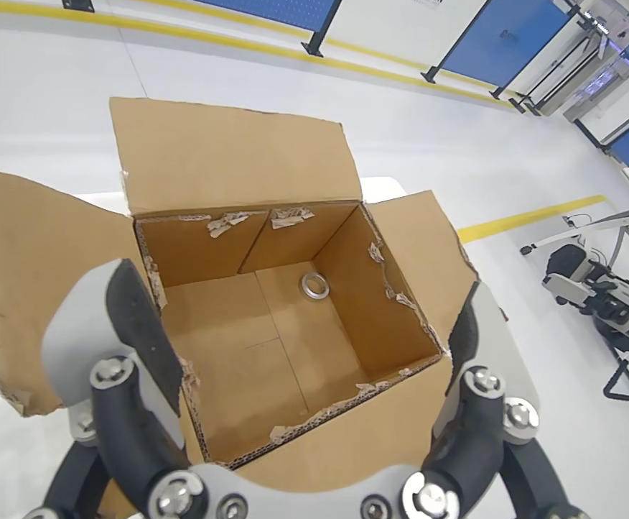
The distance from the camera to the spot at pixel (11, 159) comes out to 106.8 cm.
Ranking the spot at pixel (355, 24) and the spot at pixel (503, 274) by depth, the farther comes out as the spot at pixel (355, 24).
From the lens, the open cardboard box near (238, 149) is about 39.1 cm away.
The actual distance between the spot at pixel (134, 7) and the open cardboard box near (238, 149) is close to 204.7 cm.
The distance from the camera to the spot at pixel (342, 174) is 48.0 cm.
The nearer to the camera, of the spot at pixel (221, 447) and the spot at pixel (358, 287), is the spot at pixel (221, 447).
